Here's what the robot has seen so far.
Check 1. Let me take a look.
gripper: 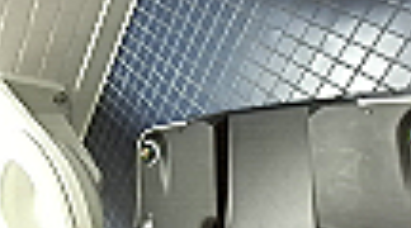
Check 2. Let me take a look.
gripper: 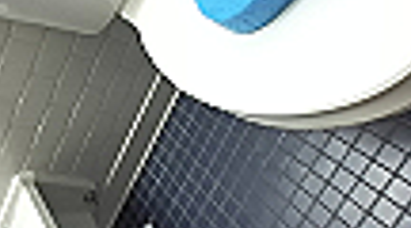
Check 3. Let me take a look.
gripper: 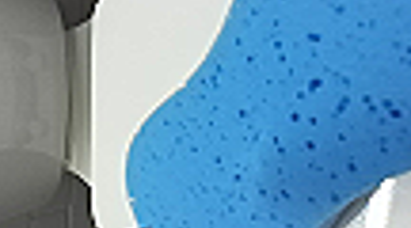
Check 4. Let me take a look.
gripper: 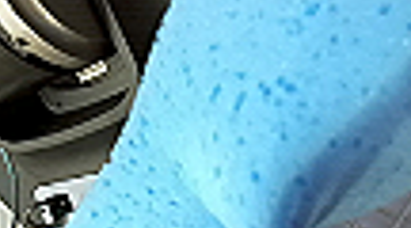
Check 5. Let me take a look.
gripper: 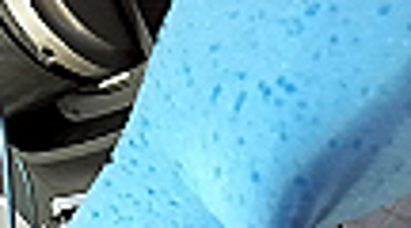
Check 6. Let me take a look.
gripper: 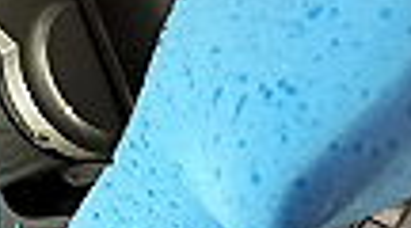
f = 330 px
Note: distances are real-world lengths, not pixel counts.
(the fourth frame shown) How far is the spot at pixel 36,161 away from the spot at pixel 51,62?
They're about 171 millimetres apart.

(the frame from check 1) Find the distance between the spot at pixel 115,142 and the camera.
The camera is 1262 millimetres from the spot at pixel 115,142.

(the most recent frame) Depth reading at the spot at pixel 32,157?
About 231 millimetres from the camera.

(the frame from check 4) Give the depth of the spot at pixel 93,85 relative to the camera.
Around 348 millimetres.

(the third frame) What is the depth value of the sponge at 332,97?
Estimated at 125 millimetres.

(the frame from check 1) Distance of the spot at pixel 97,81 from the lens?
Approximately 1284 millimetres.

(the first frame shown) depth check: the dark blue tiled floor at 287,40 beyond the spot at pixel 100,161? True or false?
False.

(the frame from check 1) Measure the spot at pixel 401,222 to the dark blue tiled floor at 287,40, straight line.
~503 millimetres

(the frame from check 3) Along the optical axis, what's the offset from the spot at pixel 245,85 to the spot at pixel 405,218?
That's about 23 millimetres.

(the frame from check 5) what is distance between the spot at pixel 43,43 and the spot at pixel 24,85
The distance is about 47 millimetres.

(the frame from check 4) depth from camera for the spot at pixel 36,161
It's roughly 352 millimetres from the lens.

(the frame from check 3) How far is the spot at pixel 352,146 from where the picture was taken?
Roughly 124 millimetres.

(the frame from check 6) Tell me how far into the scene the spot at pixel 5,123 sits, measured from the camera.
Maybe 211 millimetres.

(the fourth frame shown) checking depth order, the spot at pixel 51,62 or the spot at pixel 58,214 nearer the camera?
The spot at pixel 51,62 sits closer.

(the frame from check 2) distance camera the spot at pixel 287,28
Around 415 millimetres.

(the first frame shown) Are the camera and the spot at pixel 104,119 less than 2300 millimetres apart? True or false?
True.

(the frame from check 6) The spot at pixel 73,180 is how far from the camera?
Approximately 370 millimetres.

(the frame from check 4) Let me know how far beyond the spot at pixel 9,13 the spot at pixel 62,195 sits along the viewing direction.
156 millimetres more distance.

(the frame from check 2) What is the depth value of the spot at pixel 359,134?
I'd say 763 millimetres.

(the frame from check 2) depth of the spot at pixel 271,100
It's roughly 423 millimetres from the lens.

